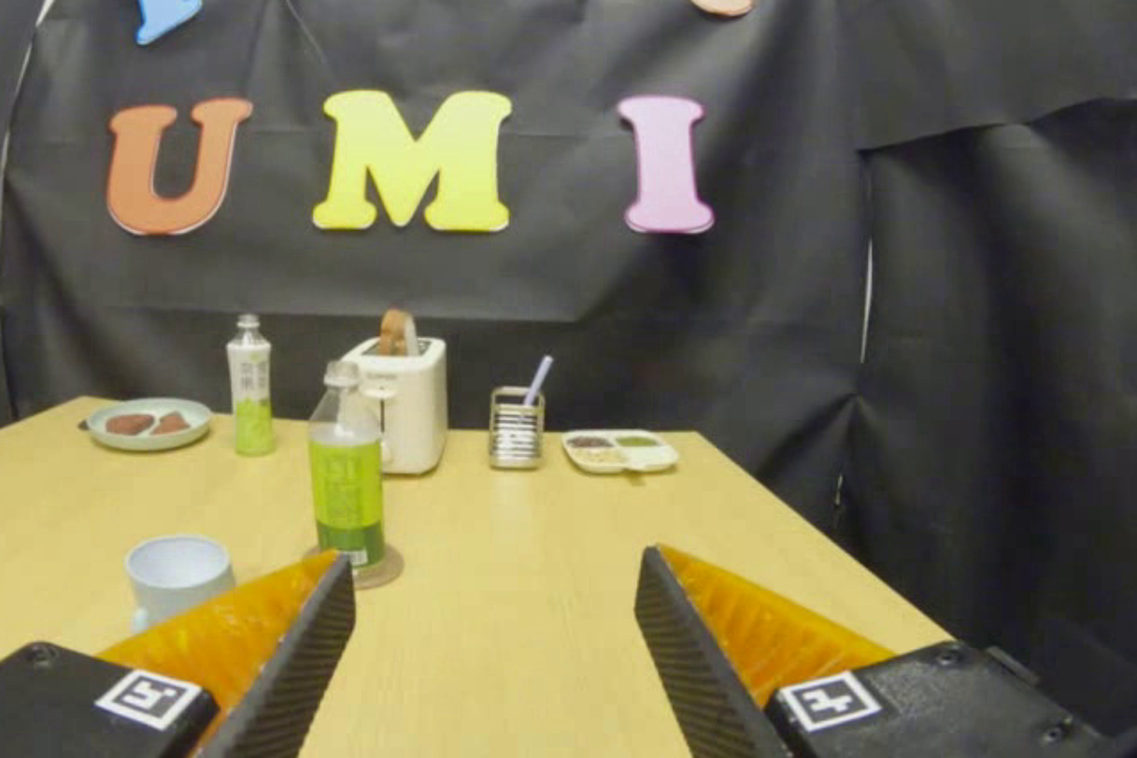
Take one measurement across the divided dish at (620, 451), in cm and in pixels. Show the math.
Actual size ≈ 16.2 cm
Opposite edges: (564, 451), (677, 451)
Apparent size = 677 − 564 = 113 px
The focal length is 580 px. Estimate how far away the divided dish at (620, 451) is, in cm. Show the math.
Depth = focal length × actual size ÷ apparent size = 580 × 16.2 ÷ 113 = 83.2 cm
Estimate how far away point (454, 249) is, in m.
1.007
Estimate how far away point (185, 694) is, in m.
0.066
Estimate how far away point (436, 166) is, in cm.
100.4
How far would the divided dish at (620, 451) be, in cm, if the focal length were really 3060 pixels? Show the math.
Depth = focal length × actual size ÷ apparent size = 3060 × 16.2 ÷ 113 = 438.7 cm
